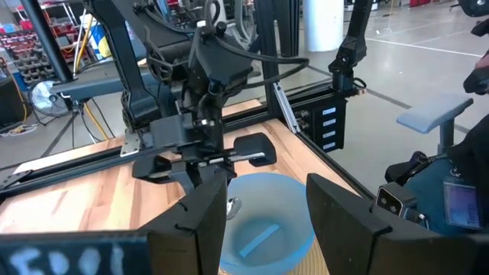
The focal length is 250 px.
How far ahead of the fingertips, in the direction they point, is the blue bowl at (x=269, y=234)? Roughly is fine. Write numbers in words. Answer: twenty-two centimetres
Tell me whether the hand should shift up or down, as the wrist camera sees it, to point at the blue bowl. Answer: down
